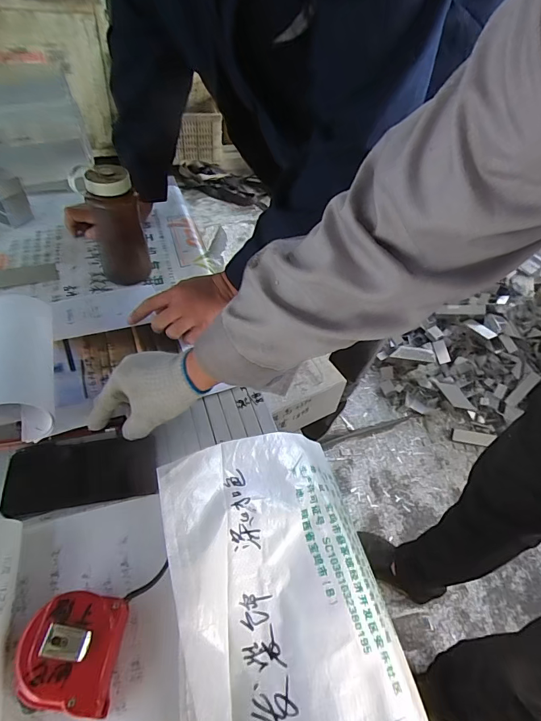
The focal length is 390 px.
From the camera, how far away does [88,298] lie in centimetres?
68.4

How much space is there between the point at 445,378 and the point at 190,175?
6.519ft

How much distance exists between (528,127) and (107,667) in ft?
1.618

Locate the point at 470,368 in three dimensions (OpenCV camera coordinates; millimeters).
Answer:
(718, 27, 1402)

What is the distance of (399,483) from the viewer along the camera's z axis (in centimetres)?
119.1

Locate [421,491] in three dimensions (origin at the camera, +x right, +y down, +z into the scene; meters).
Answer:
(0.456, 0.396, 1.180)

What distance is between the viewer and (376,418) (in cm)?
133.4

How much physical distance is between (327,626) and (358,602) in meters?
0.042

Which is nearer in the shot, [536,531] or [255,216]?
[536,531]

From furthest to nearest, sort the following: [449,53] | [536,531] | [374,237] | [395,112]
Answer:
[536,531], [449,53], [395,112], [374,237]

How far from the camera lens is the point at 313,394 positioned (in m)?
0.690

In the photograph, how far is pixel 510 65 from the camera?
209mm

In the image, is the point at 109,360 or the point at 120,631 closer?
the point at 120,631

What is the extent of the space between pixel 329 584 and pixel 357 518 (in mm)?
743

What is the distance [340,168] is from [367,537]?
3.065 feet

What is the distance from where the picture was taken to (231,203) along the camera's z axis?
2317 mm

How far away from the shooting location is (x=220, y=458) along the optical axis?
1.533 feet

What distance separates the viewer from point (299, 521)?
0.455 metres

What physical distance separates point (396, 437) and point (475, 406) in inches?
11.82

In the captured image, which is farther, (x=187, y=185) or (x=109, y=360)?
(x=187, y=185)

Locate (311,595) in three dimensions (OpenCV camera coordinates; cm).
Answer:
(4.3, 24.6, 41.0)

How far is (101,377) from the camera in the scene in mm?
567

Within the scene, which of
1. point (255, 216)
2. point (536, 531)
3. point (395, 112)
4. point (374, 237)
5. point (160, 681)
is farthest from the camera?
point (255, 216)
